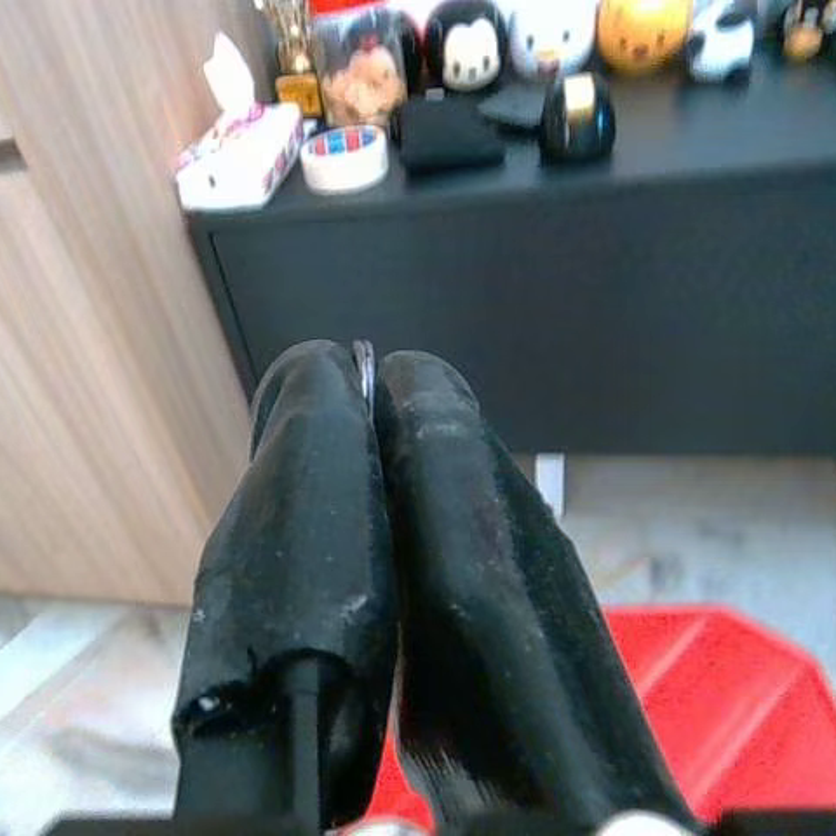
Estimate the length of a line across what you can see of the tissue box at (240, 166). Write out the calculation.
Physical size ≈ 8.9 cm
Endpoints: (237, 118), (243, 208)
Apparent size = sqrt((243 - 237)^2 + (208 - 118)^2) = 90 px
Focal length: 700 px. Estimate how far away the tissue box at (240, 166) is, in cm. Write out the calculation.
Depth = focal length * physical size / apparent size = 700 * 8.9 / 90 = 69.2 cm
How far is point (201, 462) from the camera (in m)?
0.752
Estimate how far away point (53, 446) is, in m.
0.749
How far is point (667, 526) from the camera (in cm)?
95.4
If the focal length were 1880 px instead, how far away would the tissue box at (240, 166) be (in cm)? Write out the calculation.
Depth = focal length * physical size / apparent size = 1880 * 8.9 / 90 = 185.9 cm
